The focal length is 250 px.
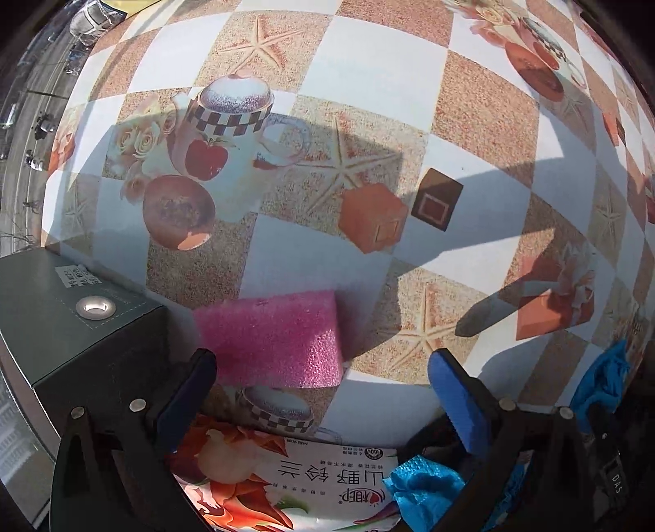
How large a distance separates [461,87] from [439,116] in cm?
2.7

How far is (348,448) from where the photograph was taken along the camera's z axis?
0.14 m

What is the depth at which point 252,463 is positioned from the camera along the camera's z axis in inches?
4.55

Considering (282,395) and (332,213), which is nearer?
(332,213)

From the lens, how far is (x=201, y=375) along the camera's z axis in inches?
3.60

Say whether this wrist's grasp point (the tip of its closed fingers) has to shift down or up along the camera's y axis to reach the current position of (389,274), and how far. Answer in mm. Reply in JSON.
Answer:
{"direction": "up", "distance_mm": 37}

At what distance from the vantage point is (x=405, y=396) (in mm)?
131

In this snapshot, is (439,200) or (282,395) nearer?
(439,200)

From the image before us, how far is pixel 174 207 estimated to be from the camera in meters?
0.12

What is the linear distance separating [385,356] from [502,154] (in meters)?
0.12

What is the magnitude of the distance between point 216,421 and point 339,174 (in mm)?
173

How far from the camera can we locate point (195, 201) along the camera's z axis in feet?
0.38

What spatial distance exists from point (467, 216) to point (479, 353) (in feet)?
0.26

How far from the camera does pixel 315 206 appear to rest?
0.364 feet

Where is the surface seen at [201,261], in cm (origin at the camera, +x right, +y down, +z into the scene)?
(-6.4, -1.0, 12.3)

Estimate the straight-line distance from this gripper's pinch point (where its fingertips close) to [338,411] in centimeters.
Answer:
4.7

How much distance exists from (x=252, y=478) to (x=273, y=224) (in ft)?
0.45

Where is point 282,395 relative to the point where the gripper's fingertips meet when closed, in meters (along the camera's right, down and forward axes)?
(-0.023, 0.035, 0.008)

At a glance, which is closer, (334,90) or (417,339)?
(334,90)

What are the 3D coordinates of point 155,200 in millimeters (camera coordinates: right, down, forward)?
(-95, -46, 117)

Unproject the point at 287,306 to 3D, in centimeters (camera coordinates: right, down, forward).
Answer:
(-1.4, 1.2, 10.6)

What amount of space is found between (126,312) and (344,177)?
13.4cm

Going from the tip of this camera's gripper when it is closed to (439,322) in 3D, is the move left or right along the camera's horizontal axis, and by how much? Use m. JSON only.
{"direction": "right", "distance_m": 0.061}

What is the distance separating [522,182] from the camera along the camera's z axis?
95 millimetres

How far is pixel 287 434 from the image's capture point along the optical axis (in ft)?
0.48
